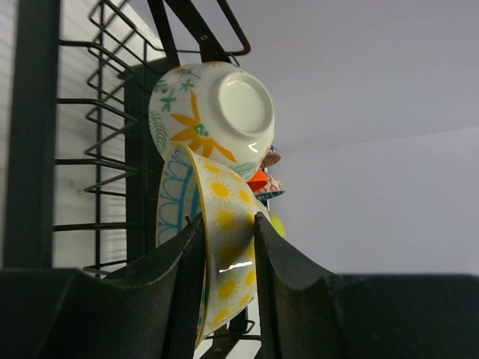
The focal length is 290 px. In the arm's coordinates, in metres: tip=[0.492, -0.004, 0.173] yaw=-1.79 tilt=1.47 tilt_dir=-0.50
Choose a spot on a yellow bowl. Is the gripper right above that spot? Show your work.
Yellow bowl: at (223, 197)
Spot straight below the gripper: (228, 229)
Offset right in the picture ≈ -0.006 m
Offset up in the picture ≈ 0.016 m
Picture right, in the arm's axes = (cos(yaw), sin(yaw)) = (cos(-1.79), sin(-1.79)) = (-0.217, -0.976)
Picture up, in the arm's axes = (-sin(yaw), cos(yaw)) = (0.976, -0.217)
Move = offset right · picture right + offset up · picture up = -0.006 · (-0.217, -0.976) + 0.016 · (0.976, -0.217) = (0.017, 0.002) m
New position = tip + move = (0.492, -0.004) + (0.017, 0.002) = (0.509, -0.002) m
Distance to move = √(0.017² + 0.002²) = 0.017 m
Lined up (within 0.02 m)? 0.017 < 0.02, so yes
